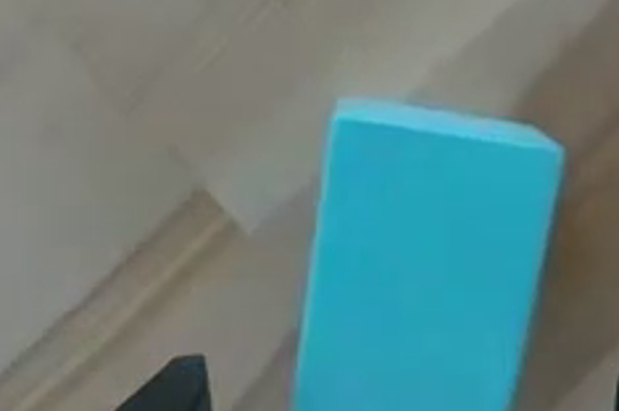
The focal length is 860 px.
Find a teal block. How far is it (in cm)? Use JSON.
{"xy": [438, 196], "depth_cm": 11.0}
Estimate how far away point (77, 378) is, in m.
0.147
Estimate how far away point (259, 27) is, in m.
0.131
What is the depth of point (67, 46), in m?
0.132
